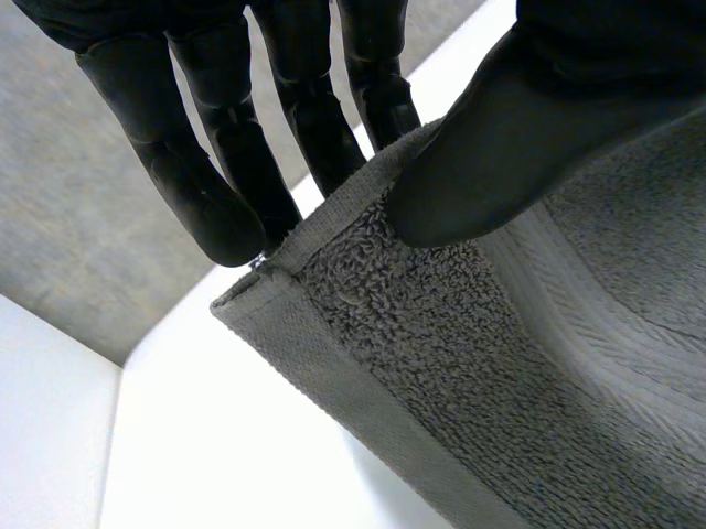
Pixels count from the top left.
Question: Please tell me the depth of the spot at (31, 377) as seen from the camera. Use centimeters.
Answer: About 47.0cm

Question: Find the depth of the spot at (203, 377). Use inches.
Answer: About 17.2in

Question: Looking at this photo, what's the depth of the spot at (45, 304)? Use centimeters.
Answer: About 57.8cm

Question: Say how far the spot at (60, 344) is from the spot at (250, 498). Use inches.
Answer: About 16.3in

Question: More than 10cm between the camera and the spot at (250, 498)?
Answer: Yes

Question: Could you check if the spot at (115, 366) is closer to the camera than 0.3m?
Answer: No

